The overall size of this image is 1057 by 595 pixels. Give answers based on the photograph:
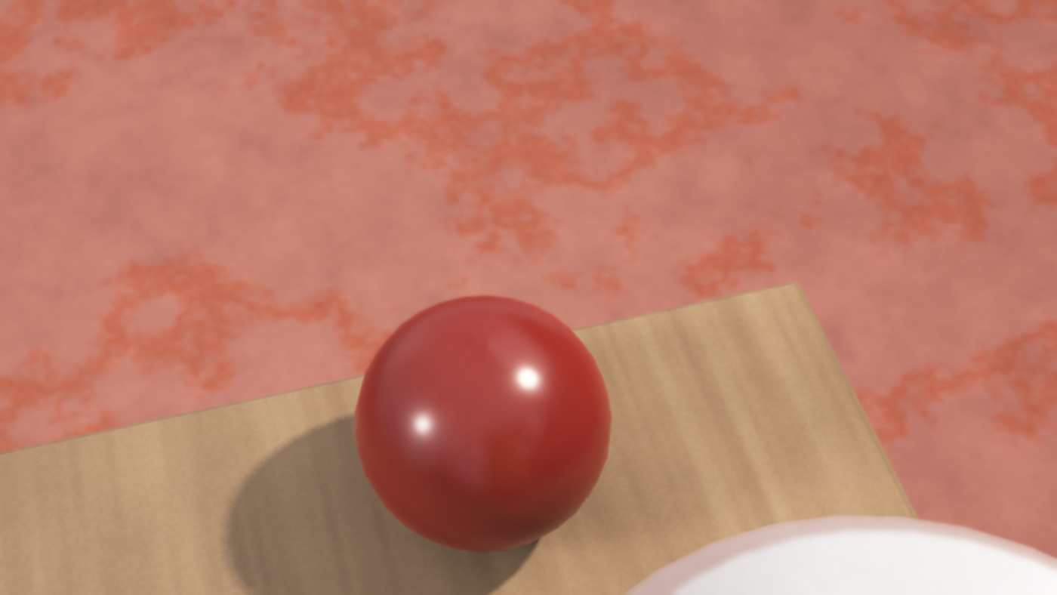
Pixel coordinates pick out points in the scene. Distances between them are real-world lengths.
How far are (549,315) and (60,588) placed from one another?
0.313 feet

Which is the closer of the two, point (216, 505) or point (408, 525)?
point (408, 525)

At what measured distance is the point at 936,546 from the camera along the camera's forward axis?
0.133 m

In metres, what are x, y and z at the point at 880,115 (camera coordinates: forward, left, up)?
(1.465, -0.328, 0.169)

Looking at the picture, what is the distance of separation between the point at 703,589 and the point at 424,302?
119.3 centimetres

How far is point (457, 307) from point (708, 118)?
1231mm

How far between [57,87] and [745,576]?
4.747 ft

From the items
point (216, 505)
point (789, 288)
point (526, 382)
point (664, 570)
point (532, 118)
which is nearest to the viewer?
point (664, 570)

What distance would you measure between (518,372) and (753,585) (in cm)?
11.7

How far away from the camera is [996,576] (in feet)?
0.430

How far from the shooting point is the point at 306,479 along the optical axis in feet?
0.923

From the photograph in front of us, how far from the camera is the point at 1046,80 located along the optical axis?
4.914 feet

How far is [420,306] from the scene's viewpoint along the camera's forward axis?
1.316 metres

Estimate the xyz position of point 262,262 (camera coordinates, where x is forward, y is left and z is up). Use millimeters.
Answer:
(1346, 227, 30)

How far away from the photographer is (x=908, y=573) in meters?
0.131

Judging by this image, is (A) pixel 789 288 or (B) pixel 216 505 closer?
(B) pixel 216 505

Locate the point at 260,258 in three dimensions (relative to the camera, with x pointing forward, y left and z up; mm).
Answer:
(1348, 230, 33)

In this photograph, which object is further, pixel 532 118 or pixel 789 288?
pixel 532 118

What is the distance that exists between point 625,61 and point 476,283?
31.2 cm

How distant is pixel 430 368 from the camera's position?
0.808 ft

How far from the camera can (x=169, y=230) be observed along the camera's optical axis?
4.489ft

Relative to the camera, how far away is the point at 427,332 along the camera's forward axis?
0.824ft

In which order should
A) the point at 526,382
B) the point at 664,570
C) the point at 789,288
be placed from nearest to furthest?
the point at 664,570 → the point at 526,382 → the point at 789,288
